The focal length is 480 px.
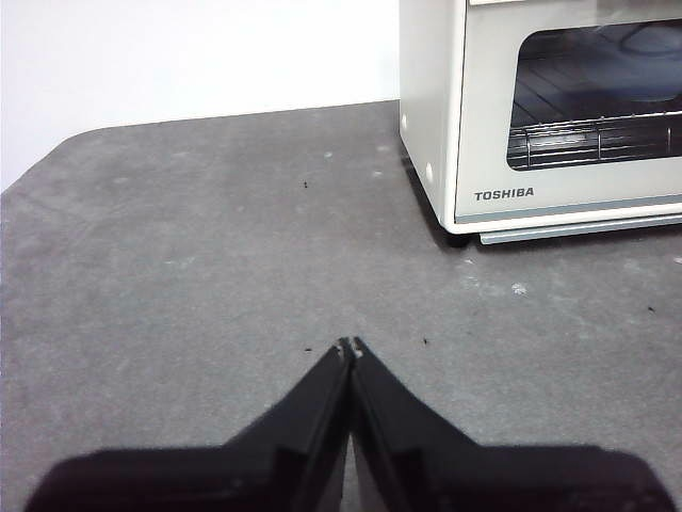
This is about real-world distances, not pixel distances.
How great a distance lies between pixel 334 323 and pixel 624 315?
18.2 cm

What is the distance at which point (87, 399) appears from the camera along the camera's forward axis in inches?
11.00

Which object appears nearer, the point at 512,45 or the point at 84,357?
the point at 512,45

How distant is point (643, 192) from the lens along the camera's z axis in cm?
34.6

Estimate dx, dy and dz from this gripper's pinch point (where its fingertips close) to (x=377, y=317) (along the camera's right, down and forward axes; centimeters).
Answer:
(1.8, 1.0, 19.4)

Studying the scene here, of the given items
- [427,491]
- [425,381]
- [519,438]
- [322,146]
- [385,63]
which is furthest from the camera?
[385,63]

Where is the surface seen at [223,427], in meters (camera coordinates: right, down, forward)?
(-0.066, 0.090, 0.256)

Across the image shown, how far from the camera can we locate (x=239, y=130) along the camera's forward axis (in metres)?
0.656

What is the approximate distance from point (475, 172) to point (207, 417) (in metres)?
0.226

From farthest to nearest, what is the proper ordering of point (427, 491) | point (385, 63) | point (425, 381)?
point (385, 63)
point (425, 381)
point (427, 491)

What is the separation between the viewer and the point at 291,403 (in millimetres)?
93

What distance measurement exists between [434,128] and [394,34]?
0.388 meters

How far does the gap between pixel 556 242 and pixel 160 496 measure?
37.2 cm

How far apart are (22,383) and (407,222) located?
0.973 ft

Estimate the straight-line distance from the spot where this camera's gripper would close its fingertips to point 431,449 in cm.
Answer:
6.7

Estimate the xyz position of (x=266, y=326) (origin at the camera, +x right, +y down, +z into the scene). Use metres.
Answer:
(-0.054, 0.046, 0.319)

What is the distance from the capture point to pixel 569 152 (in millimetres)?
324

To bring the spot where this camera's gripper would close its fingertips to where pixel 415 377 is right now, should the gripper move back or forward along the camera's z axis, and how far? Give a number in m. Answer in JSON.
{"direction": "forward", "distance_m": 0.150}

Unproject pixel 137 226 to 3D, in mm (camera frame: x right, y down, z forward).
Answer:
(-194, -28, 448)

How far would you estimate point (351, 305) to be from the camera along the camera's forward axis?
330mm

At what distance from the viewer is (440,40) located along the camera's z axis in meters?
0.304

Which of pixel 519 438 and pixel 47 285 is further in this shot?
pixel 47 285

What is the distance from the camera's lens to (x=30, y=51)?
0.640 meters

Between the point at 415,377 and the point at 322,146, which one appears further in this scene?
the point at 322,146

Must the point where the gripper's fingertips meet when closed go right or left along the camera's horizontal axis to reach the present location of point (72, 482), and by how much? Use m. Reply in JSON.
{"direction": "left", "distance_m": 0.031}

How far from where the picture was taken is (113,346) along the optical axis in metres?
0.315

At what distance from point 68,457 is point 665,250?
0.404 meters
